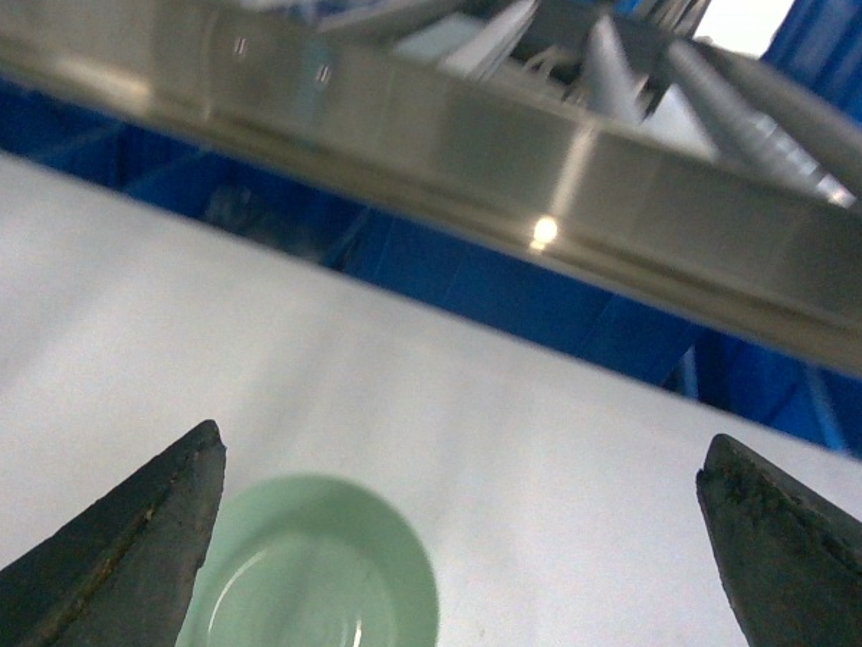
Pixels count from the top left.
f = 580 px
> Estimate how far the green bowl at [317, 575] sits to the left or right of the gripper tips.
6 centimeters left
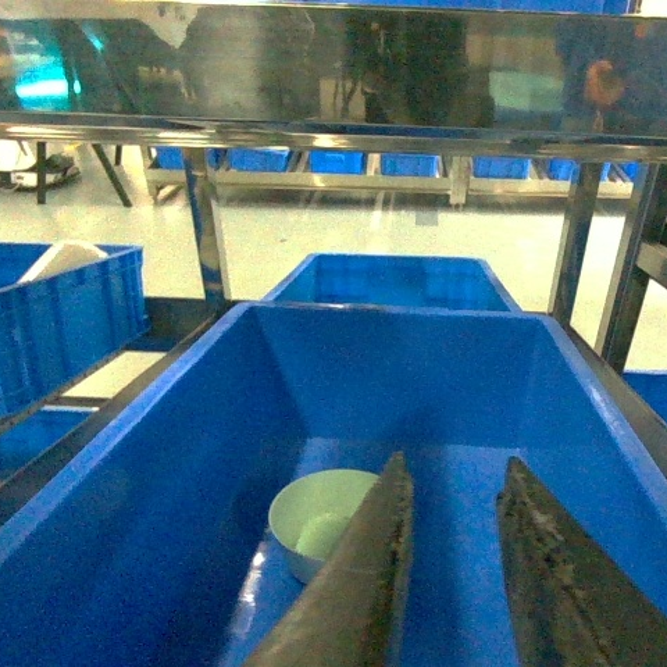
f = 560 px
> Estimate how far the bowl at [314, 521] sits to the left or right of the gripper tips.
10 centimeters left
